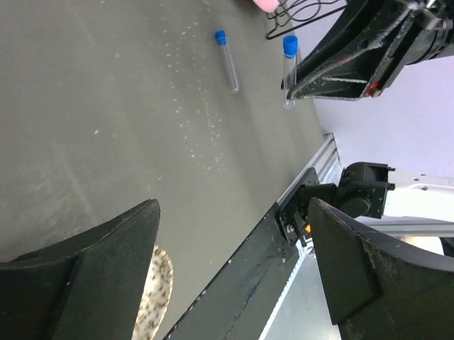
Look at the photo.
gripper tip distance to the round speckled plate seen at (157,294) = 0.142 meters.
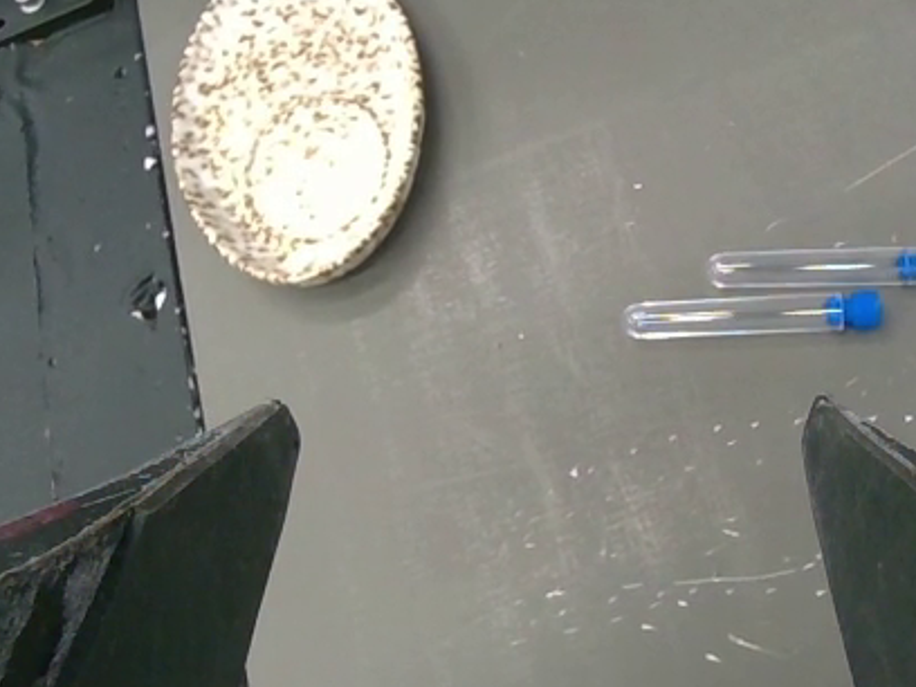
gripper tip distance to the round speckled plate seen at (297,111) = 0.277 meters.
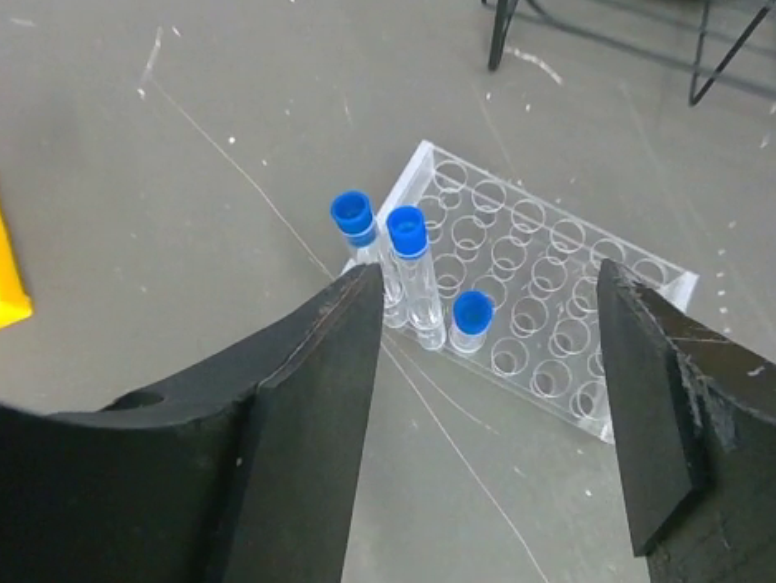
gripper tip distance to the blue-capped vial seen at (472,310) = 0.060 meters.
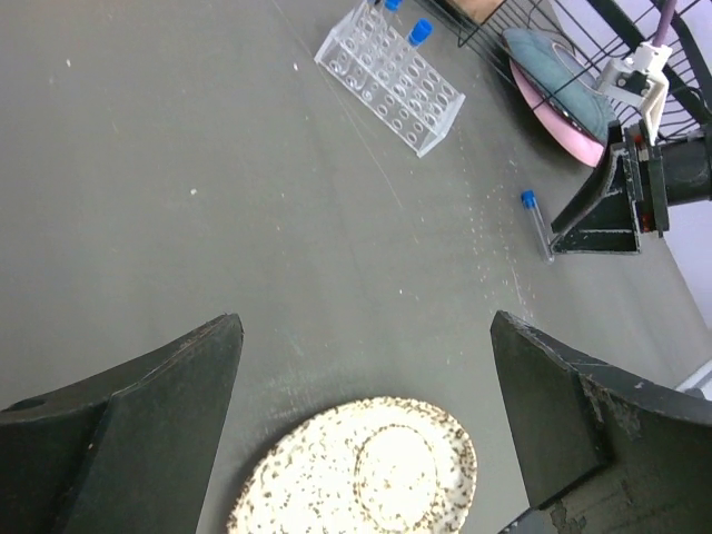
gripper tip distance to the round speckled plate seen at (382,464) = 0.170 meters.
